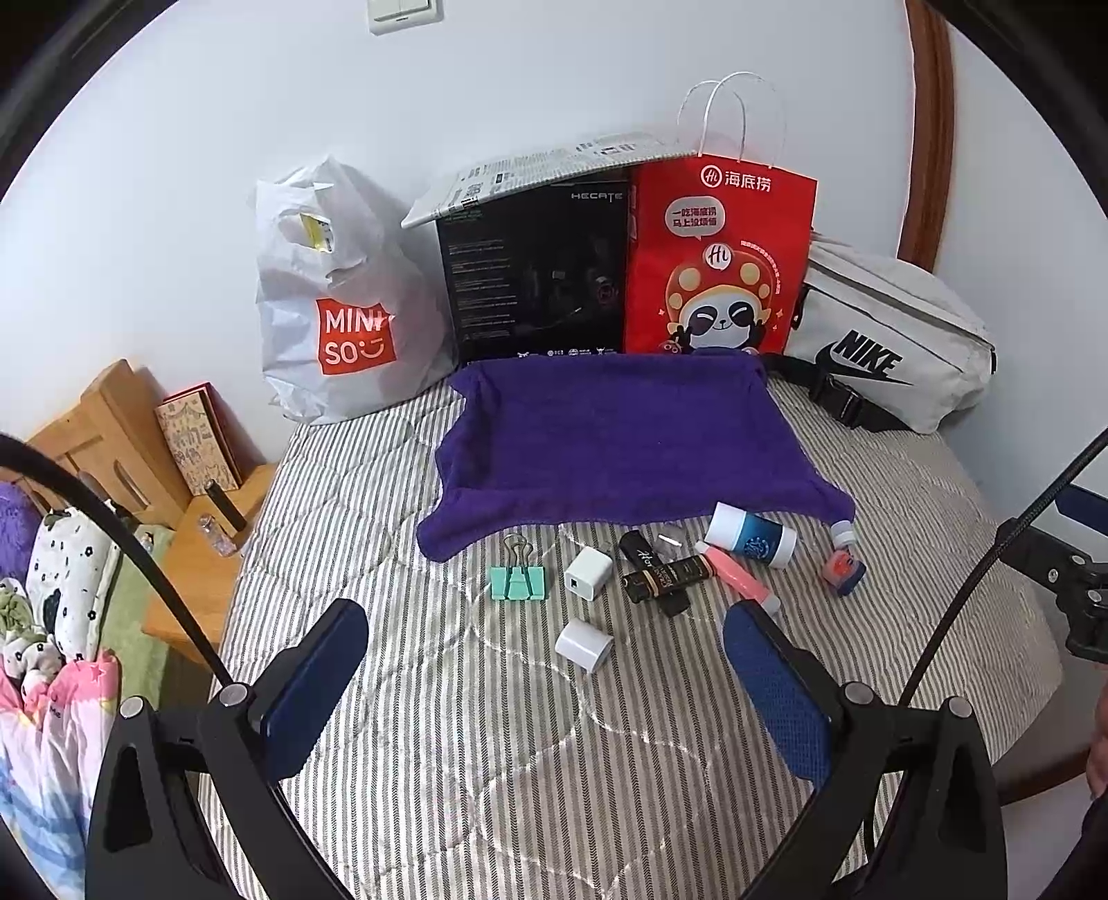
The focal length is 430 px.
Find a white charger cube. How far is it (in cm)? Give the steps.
Position in the image: (590, 570)
Opposite edges: (573, 593), (601, 552)
Span in the image = √((601 - 573)² + (593 - 552)²) = 50 px
Real span ≈ 3.8 cm
Distance = focal length · real span / span in the image = 430 · 3.8 / 50 = 32.7 cm
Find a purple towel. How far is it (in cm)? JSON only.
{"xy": [617, 439], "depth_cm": 43.0}
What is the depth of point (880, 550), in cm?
31.7
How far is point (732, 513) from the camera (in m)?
0.32
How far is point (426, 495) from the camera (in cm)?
40.2
